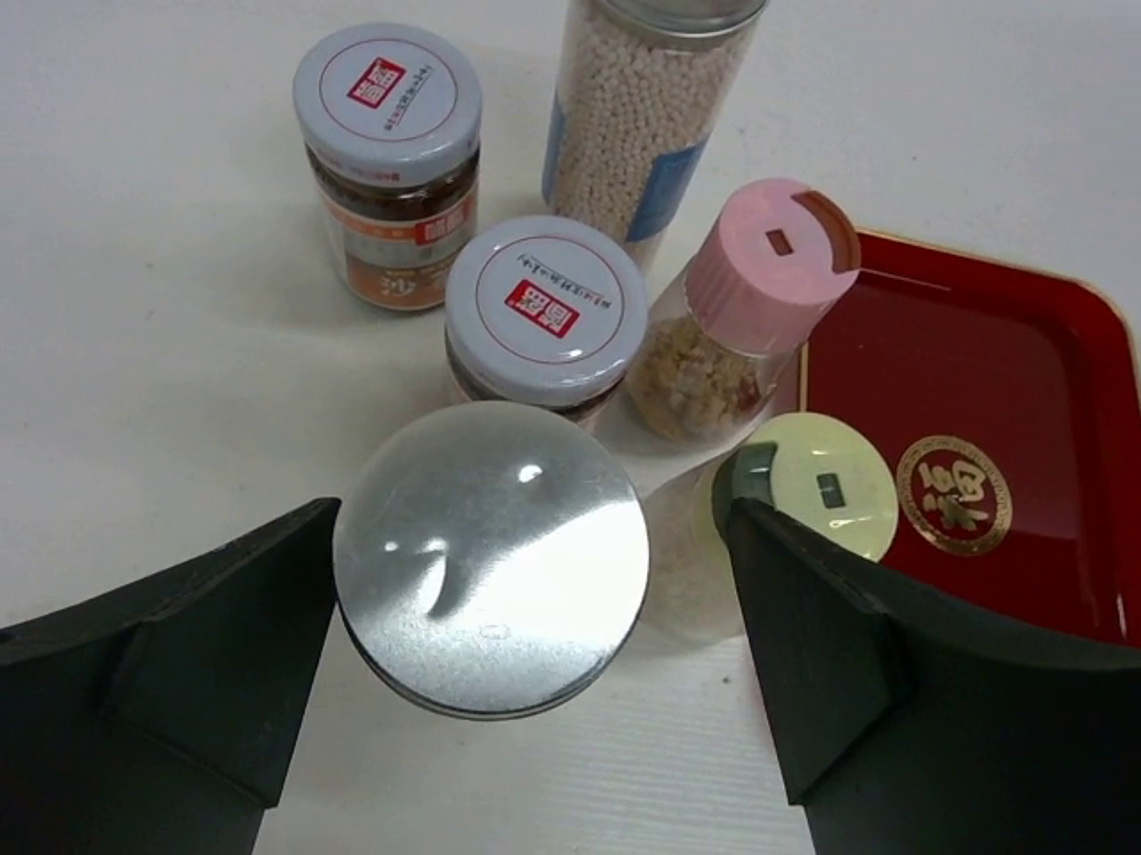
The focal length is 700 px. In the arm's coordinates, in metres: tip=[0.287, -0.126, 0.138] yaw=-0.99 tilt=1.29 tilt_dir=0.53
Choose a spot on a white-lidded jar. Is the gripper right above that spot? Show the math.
White-lidded jar: pixel (548, 303)
Going straight down, the gripper lands at: (535, 514)
Gap right in the image ≈ 0.007 m
Gap up in the image ≈ 0.073 m
Image right, in the arm's axes = (cos(yaw), sin(yaw)) = (cos(-0.99), sin(-0.99)) = (0.549, -0.836)
Image up, in the arm's axes = (-sin(yaw), cos(yaw)) = (0.836, 0.549)
Move = gap right × image right + gap up × image up = 0.007 × (0.549, -0.836) + 0.073 × (0.836, 0.549) = (0.065, 0.034) m
Goal = tip + move = (0.287, -0.126) + (0.065, 0.034) = (0.352, -0.092) m
Length of the move = √(0.065² + 0.034²) = 0.073 m
Lined up (within 0.02 m)? 0.073 ≥ 0.02, so no
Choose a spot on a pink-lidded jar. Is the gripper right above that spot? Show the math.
Pink-lidded jar: pixel (778, 257)
Going straight down, the gripper lands at: (535, 514)
Gap right in the image ≈ 0.074 m
Gap up in the image ≈ 0.088 m
Image right, in the arm's axes = (cos(yaw), sin(yaw)) = (cos(-0.99), sin(-0.99)) = (0.549, -0.836)
Image up, in the arm's axes = (-sin(yaw), cos(yaw)) = (0.836, 0.549)
Move = gap right × image right + gap up × image up = 0.074 × (0.549, -0.836) + 0.088 × (0.836, 0.549) = (0.114, -0.014) m
Goal = tip + move = (0.287, -0.126) + (0.114, -0.014) = (0.401, -0.140) m
Length of the move = √(0.114² + (-0.014)²) = 0.115 m
Lined up (within 0.02 m)? 0.115 ≥ 0.02, so no
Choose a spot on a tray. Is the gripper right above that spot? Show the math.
Tray: pixel (985, 373)
Going straight down, the gripper lands at: (535, 514)
Gap right in the image ≈ 0.234 m
Gap up in the image ≈ 0.116 m
Image right, in the arm's axes = (cos(yaw), sin(yaw)) = (cos(-0.99), sin(-0.99)) = (0.549, -0.836)
Image up, in the arm's axes = (-sin(yaw), cos(yaw)) = (0.836, 0.549)
Move = gap right × image right + gap up × image up = 0.234 × (0.549, -0.836) + 0.116 × (0.836, 0.549) = (0.225, -0.132) m
Goal = tip + move = (0.287, -0.126) + (0.225, -0.132) = (0.512, -0.258) m
Length of the move = √(0.225² + (-0.132)²) = 0.261 m
Lined up (within 0.02 m)? 0.261 ≥ 0.02, so no
